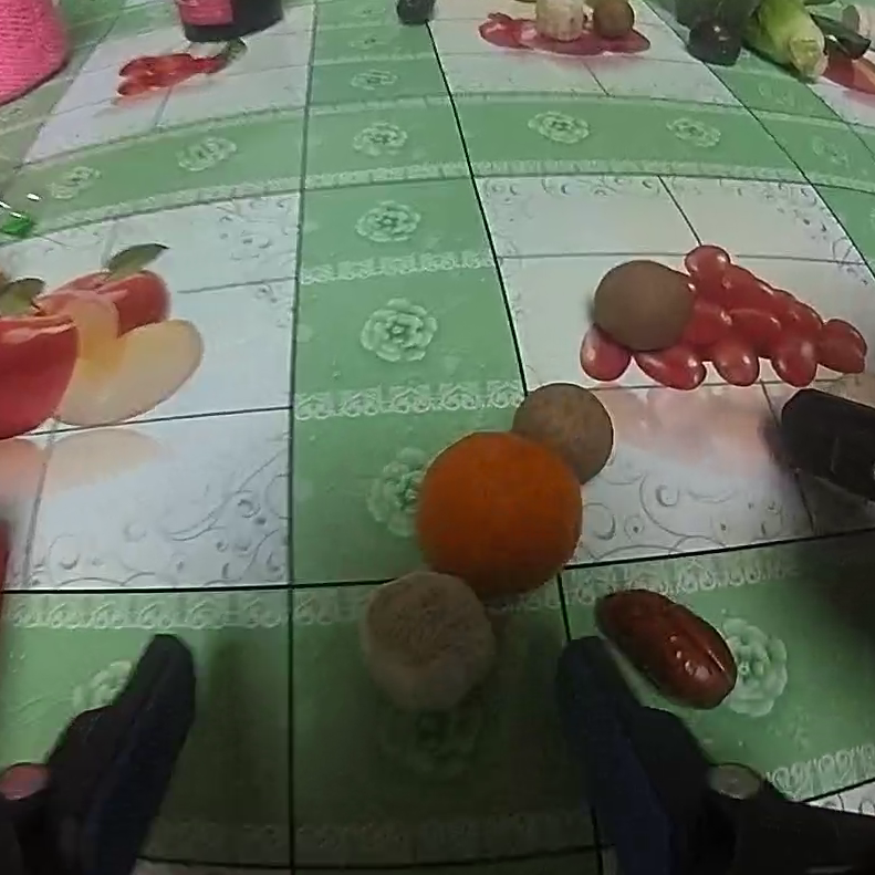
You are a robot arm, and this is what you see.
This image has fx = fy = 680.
Would the wrinkled dark red date located at [676, 649] be cut away before the middle if you cropped the photo bit by bit from its right side?
=> yes
Splitting the image with a vertical line between the wrinkled dark red date located at [676, 649] and the small orange located at [498, 514], is the wrinkled dark red date located at [676, 649] in the left or right part?
=> right
